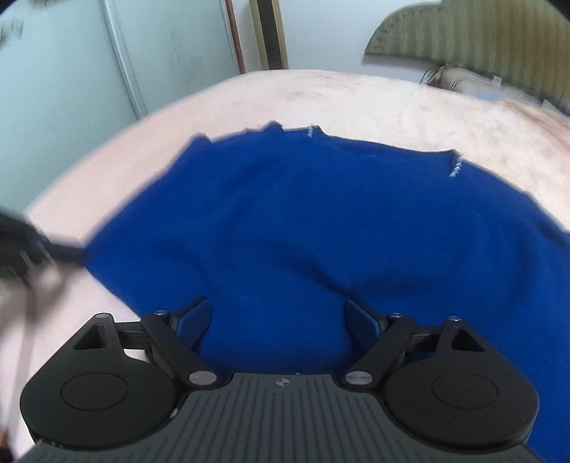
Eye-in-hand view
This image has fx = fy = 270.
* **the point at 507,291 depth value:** 13.4 cm
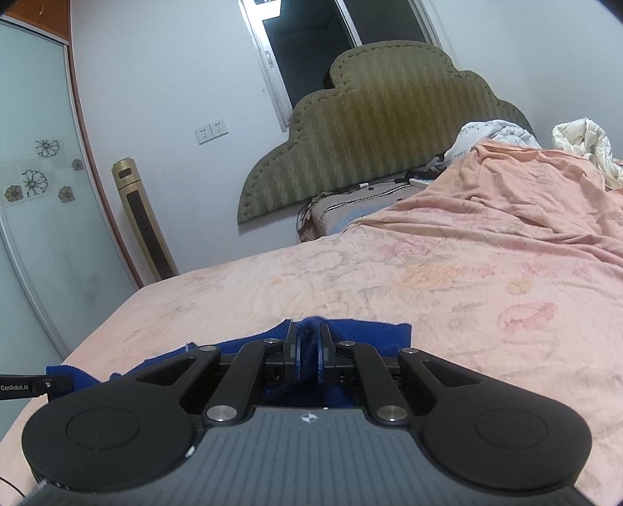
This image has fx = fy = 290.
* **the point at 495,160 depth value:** 62.0 cm
